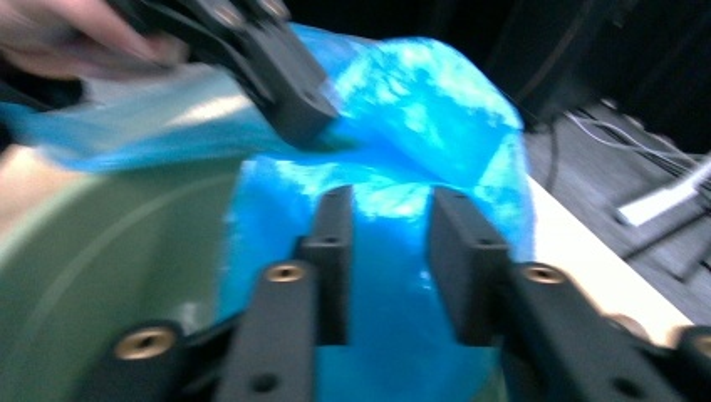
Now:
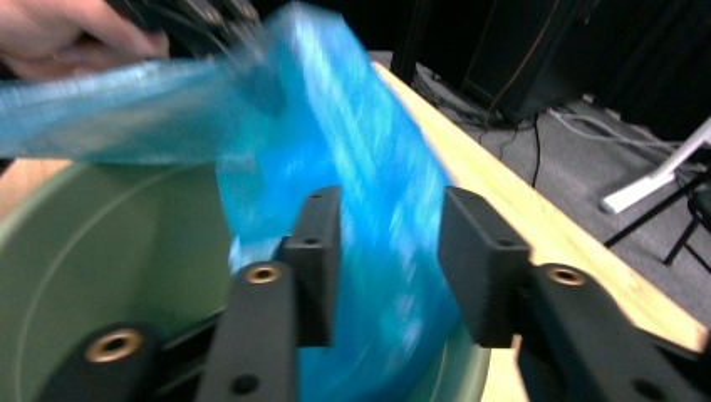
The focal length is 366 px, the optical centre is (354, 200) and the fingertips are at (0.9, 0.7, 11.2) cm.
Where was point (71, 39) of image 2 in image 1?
[65, 33]
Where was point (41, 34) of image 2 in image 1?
[33, 27]
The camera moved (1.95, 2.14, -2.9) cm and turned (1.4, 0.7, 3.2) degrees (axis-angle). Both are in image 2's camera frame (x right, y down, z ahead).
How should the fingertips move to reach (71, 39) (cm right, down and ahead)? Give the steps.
Same point in image 1: (65, 33)
Lens distortion: small
With the camera's turn undone = (65, 33) rotated by (-1.4, -0.7, -3.2) degrees = (52, 59)
Disparity in y = 59 - 39 = 20 px
Pixels from centre = 59 - 200 = -141 px
Depth = (focal length * move down - pixels from centre * move ahead) / disparity = (366 * 2.14 - (-141) * (-2.9)) / 20 = (783.24 - 408.9) / 20 = 374.34 / 20 = 18.7 cm
Right of the camera ~ -14.7 cm
Down from the camera ~ -8.3 cm
From the fingertips = (right, down, depth) - fingertips = (-14.7, -8.3, 18.7) - (0.9, 0.7, 11.2) = (-15.6, -9.0, 7.5) cm
Between the fingers? no
